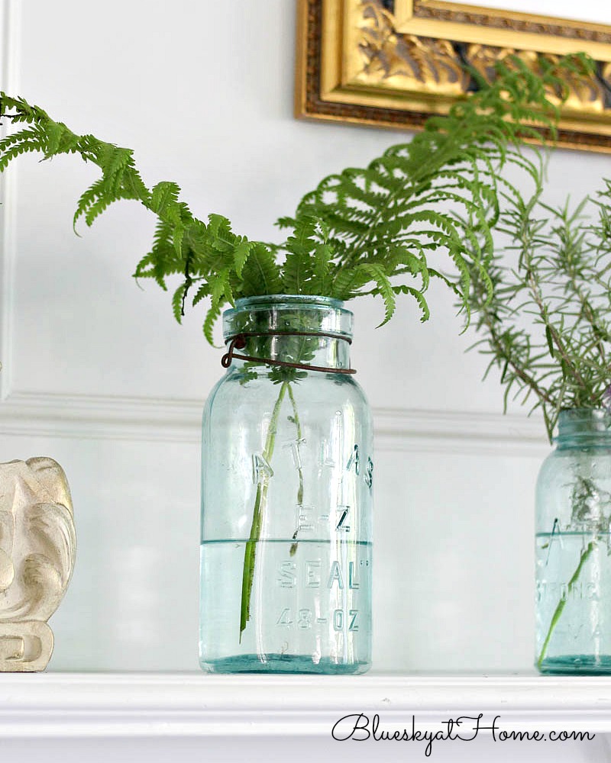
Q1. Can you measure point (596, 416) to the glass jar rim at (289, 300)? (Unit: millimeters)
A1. 218 mm.

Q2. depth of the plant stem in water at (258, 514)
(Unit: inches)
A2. 38 in.

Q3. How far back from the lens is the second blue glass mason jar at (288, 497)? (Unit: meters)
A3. 0.96 m.

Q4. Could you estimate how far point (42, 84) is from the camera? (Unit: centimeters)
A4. 112 cm.

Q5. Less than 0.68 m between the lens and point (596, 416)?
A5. Nope.

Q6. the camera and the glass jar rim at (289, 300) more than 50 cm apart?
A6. Yep.

